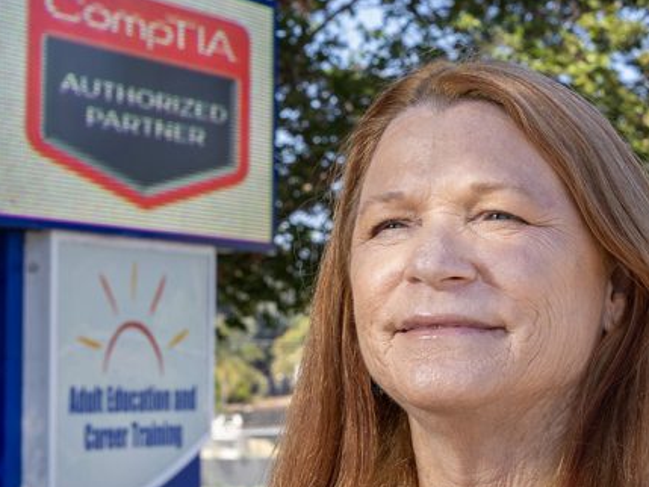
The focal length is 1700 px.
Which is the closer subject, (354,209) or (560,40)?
(354,209)

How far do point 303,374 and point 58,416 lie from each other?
19.5 feet

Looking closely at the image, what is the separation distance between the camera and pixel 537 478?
1.89 meters

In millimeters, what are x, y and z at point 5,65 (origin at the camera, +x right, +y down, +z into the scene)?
(-1444, -804, 7642)

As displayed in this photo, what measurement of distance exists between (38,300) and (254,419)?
32764 mm

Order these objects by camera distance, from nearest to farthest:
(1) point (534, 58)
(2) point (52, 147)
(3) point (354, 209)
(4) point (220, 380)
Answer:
(3) point (354, 209) < (2) point (52, 147) < (1) point (534, 58) < (4) point (220, 380)

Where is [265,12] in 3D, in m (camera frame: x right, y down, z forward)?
(-0.33, -1.29, 9.44)

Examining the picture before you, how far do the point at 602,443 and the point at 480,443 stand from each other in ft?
0.45

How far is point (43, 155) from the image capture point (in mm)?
7868

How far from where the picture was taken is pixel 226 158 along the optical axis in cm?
919

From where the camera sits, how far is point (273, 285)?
13.2 meters

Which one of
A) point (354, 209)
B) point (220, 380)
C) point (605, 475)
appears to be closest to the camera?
point (605, 475)

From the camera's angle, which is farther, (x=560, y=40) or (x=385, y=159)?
(x=560, y=40)

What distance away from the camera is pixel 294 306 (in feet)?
44.1

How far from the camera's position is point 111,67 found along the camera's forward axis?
329 inches

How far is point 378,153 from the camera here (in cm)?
201

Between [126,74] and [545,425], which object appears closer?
[545,425]

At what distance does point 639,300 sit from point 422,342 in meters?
0.26

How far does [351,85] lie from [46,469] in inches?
204

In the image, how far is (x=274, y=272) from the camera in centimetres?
1310

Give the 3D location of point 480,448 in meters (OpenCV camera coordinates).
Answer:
(0.17, 0.23, 1.91)

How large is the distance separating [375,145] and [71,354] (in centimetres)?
631

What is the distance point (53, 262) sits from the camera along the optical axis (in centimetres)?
805
